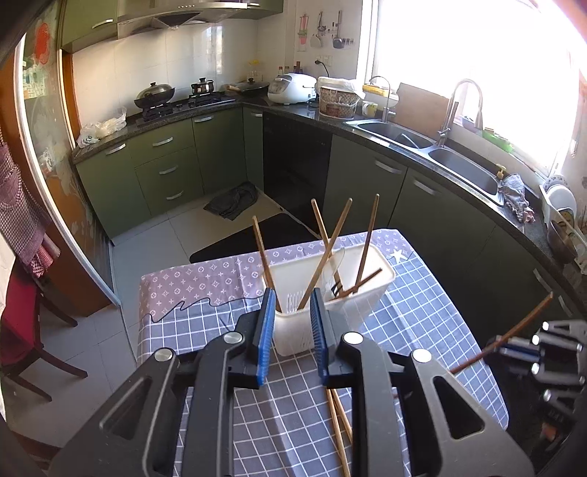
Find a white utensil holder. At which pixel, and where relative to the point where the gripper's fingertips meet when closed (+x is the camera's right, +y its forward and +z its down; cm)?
(367, 289), offset (7.9, 9.0, 1.6)

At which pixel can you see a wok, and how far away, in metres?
(154, 95), 1.087 metres

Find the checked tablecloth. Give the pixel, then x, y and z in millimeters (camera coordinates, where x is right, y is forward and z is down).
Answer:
[422, 330], at (239, 340, 165)

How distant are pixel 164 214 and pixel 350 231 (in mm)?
1411

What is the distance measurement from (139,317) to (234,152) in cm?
158.2

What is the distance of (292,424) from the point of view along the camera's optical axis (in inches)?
9.25

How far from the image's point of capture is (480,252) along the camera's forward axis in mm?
608

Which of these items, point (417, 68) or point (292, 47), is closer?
point (417, 68)

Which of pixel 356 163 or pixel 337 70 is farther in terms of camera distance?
pixel 337 70

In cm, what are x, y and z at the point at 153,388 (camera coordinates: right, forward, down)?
(-4.3, 4.9, 4.6)

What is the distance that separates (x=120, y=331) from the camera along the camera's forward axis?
929 millimetres

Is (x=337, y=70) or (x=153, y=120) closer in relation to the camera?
(x=153, y=120)

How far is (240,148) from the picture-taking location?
1681 millimetres

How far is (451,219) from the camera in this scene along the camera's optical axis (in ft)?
2.216

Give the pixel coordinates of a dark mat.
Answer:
(249, 235)

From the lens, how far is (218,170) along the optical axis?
1.681m

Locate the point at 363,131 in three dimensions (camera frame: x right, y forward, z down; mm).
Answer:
(324, 897, -492)

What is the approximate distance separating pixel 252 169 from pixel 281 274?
1.669 m

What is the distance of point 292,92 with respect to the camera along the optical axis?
46.91 inches

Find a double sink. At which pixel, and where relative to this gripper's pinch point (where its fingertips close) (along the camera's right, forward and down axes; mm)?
(440, 153), offset (730, 742, -459)

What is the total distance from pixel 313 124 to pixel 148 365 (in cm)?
115.5

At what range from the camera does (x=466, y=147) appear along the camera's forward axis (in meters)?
0.885
